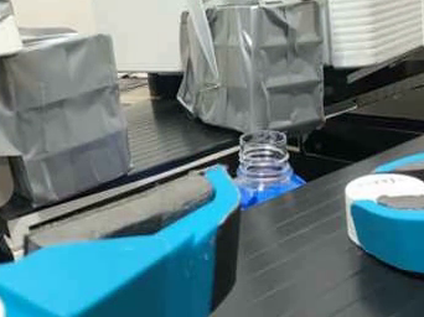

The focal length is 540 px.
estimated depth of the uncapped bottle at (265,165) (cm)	38
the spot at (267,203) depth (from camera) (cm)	34
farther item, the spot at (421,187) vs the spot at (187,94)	spot at (187,94)
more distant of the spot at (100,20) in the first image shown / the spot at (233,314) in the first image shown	spot at (100,20) in the first image shown
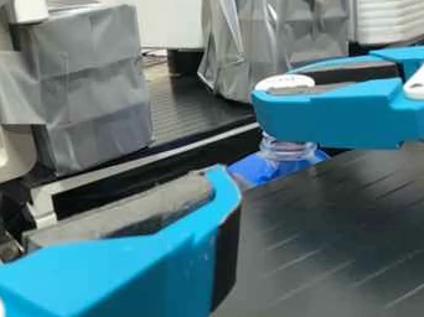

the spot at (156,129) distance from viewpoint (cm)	47
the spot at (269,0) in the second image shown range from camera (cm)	45
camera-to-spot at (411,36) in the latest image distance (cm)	53
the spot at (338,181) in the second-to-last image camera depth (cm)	36
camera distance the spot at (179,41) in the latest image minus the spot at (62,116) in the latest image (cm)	30
